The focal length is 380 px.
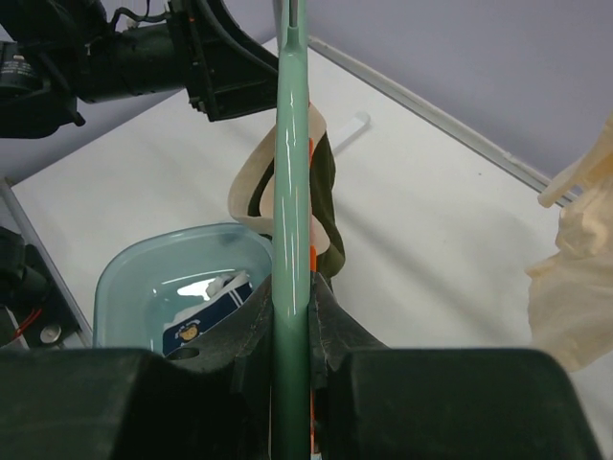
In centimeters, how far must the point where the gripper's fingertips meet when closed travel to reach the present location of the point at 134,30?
29.8

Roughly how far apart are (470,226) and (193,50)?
50.0cm

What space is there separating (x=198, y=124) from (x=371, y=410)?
2.694 ft

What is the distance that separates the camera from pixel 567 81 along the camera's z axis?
55.1 cm

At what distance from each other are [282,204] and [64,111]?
308 mm

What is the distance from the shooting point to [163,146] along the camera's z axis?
75.7 centimetres

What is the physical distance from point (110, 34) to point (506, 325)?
58.2 cm

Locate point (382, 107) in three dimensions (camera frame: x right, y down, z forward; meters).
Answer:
(0.152, -0.256, 0.776)

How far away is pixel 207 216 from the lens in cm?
66.1

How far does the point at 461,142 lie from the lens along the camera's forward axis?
720 mm

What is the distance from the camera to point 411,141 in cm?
72.5

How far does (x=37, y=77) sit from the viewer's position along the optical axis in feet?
1.034

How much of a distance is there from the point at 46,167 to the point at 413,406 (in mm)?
930

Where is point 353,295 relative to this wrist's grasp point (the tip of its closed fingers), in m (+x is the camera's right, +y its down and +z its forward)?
(0.074, 0.076, 0.423)

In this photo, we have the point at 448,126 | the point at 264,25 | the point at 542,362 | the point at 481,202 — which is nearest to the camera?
the point at 542,362

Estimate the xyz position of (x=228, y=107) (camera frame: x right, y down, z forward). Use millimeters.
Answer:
(-71, -110, 333)

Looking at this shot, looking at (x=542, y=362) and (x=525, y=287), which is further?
(x=525, y=287)

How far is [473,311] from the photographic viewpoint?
54.8 centimetres

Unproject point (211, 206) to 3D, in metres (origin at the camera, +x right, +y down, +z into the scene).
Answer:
(-0.173, -0.046, 0.672)

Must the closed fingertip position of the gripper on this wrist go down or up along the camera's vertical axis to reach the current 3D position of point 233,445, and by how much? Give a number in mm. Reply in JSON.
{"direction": "down", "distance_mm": 18}

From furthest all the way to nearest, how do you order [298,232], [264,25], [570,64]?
[264,25], [570,64], [298,232]

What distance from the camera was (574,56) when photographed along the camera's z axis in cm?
52.4

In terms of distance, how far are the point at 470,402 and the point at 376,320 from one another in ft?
1.763

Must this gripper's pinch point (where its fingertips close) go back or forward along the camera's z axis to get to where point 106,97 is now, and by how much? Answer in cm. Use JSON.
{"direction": "forward", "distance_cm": 19.5}

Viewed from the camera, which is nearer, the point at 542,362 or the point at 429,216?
the point at 542,362

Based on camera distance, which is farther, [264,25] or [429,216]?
[264,25]

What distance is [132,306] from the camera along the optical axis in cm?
54.2
